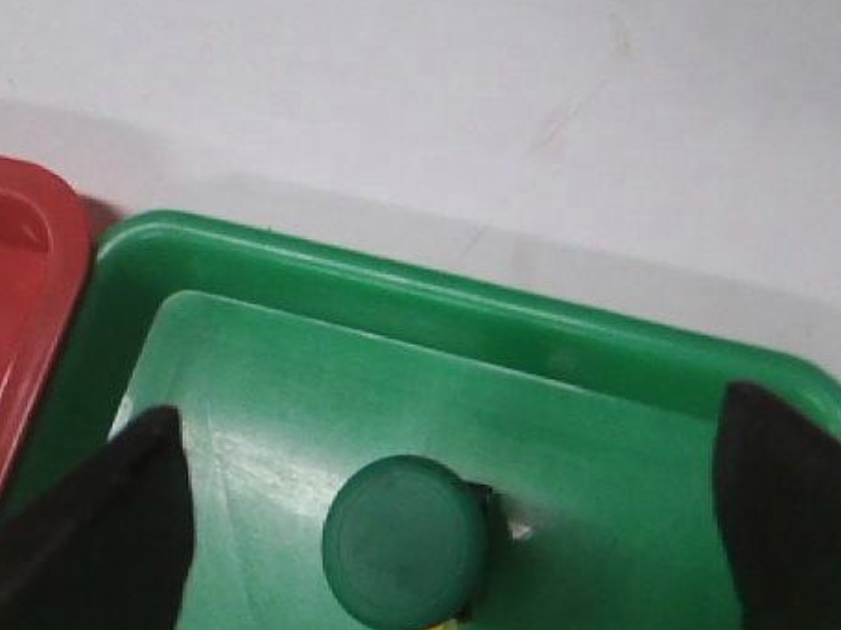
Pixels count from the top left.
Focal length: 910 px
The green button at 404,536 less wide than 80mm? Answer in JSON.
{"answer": true}
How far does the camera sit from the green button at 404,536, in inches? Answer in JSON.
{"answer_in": 8.3}
